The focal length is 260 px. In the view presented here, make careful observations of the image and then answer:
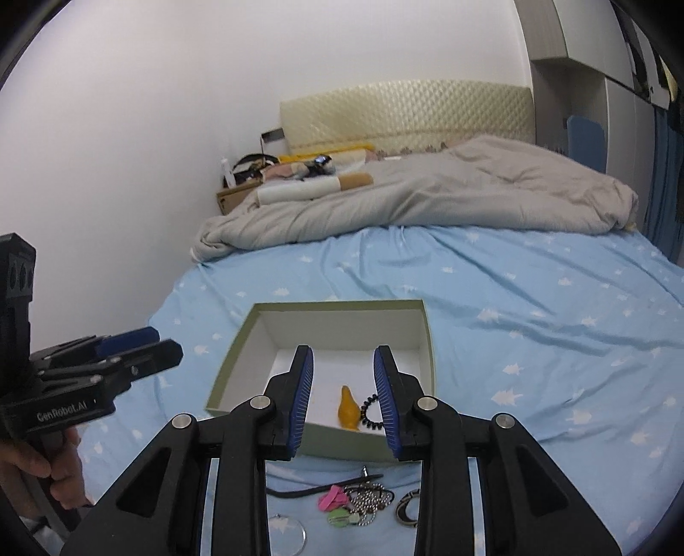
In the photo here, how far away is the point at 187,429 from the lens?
0.202 feet

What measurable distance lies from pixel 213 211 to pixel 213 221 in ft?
2.647

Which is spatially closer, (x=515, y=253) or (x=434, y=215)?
(x=515, y=253)

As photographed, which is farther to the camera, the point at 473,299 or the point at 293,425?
the point at 473,299

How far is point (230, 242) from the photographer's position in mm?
776

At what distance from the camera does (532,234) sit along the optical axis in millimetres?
570

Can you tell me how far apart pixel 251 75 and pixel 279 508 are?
219.2cm

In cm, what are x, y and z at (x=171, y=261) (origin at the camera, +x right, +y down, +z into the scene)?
(-90.0, -13.0, 119.5)

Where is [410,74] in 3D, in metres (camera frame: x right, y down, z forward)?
(0.463, -1.387, 1.263)

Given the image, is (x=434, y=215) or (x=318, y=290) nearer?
(x=318, y=290)

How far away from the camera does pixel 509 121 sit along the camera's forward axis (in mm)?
1229

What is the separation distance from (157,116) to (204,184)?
56.9cm

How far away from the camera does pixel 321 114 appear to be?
4.841 ft

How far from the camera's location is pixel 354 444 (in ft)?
0.743

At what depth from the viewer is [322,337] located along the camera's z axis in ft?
1.318

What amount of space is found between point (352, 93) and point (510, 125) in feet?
3.562

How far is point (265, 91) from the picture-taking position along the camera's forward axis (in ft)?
4.744

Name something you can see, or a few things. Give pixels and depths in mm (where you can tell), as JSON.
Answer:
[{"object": "bead chain", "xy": [368, 500]}, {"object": "pendant", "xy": [347, 408], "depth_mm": 317}, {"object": "black cord", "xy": [299, 493]}]
